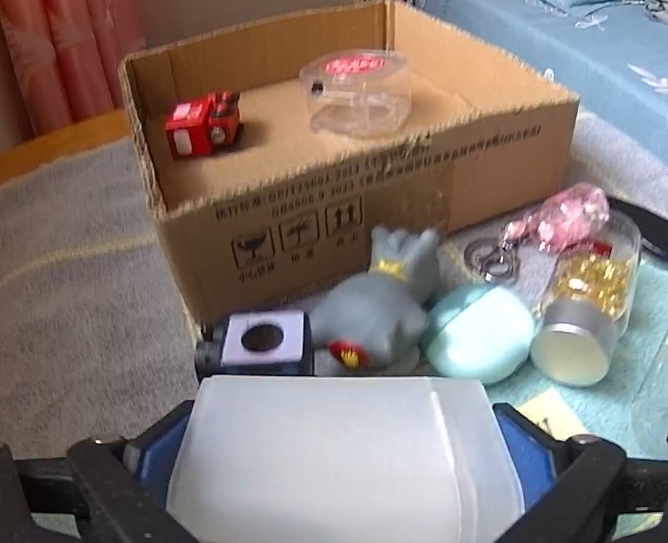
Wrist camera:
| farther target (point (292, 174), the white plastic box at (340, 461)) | point (292, 174) |
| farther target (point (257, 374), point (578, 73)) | point (578, 73) |
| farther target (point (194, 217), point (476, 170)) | point (476, 170) |
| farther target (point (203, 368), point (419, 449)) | point (203, 368) |
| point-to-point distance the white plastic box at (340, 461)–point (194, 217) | 5.9 in |
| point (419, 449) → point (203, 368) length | 4.8 in |
